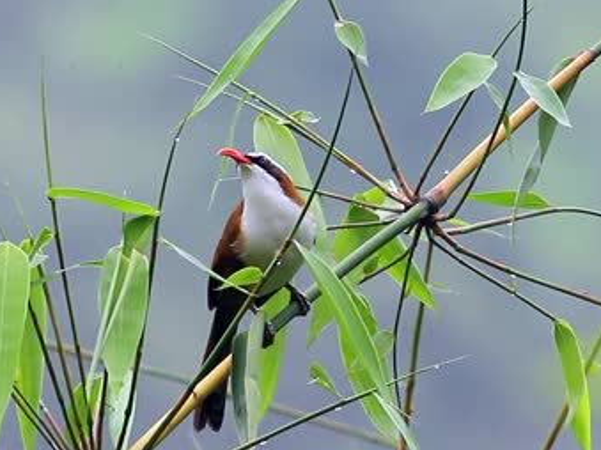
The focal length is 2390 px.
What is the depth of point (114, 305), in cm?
127.5
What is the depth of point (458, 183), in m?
1.349
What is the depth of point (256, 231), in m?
1.771
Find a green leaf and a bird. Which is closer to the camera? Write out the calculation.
Green leaf: pixel (32, 369), depth ≈ 131.6 cm
Bird: pixel (250, 250), depth ≈ 177.7 cm
Comparison: 131.6 < 177.7
Closer to the camera: green leaf
